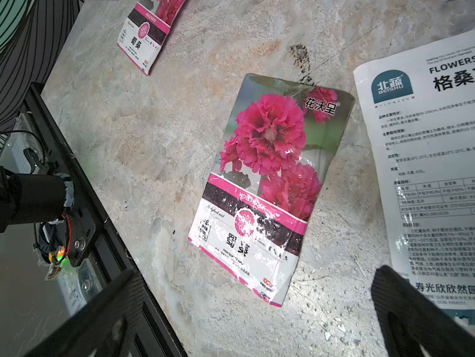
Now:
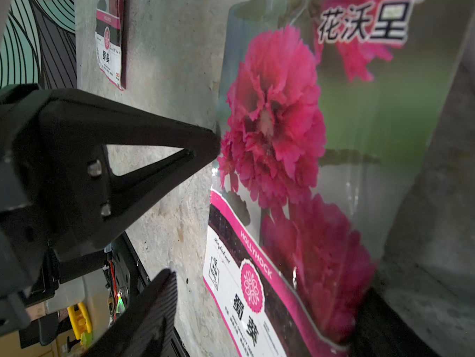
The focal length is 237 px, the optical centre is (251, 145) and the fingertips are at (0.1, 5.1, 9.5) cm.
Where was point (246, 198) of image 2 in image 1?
[248, 172]
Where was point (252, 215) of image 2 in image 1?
[253, 180]
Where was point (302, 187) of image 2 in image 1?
[290, 161]
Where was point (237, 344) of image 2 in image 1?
[227, 265]
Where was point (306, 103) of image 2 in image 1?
[297, 127]
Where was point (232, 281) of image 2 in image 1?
[226, 227]
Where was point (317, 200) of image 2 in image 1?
[299, 165]
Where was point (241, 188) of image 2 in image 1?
[244, 167]
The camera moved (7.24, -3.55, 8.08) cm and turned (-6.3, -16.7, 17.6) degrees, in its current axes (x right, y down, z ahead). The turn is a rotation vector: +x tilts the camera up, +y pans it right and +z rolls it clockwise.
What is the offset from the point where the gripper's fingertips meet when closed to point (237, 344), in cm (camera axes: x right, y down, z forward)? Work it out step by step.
Same point in image 1: (227, 265)
Lens distortion: small
Corrected for the turn = (227, 265) rotated by (6.3, 16.7, -17.6) degrees = (329, 229)
Shift in y = 229 - 344 = -115 px
Pixels from centre = 229 - 145 = 84 px
Depth = (focal length · move down - pixels from centre · move ahead) / shift = (237 · (-3.55) - 84 · 8.08) / (-115) = (-841.35 - 678.72) / (-115) = -1520.07 / (-115) = 13.2 cm
Right of the camera ≈ -0.8 cm
Down from the camera ≈ 10.4 cm
Offset = (right, down, depth) - fingertips = (-0.8, 10.4, 13.2) - (0.1, 5.1, 9.5) = (-0.9, 5.3, 3.7) cm
Between the fingers? no
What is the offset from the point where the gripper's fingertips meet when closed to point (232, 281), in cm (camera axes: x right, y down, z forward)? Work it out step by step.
Same point in image 1: (226, 227)
Lens distortion: small
Corrected for the turn = (226, 227) rotated by (6.3, 16.7, -17.6) degrees = (316, 194)
Shift in y = 194 - 281 = -87 px
Pixels from centre = 194 - 145 = 49 px
Depth = (focal length · move down - pixels from centre · move ahead) / shift = (237 · (-3.55) - 49 · 8.08) / (-87) = (-841.35 - 395.92) / (-87) = -1237.27 / (-87) = 14.2 cm
Right of the camera ≈ -1.1 cm
Down from the camera ≈ 7.6 cm
Offset = (right, down, depth) - fingertips = (-1.1, 7.6, 14.2) - (0.1, 5.1, 9.5) = (-1.2, 2.5, 4.7) cm
Between the fingers? no
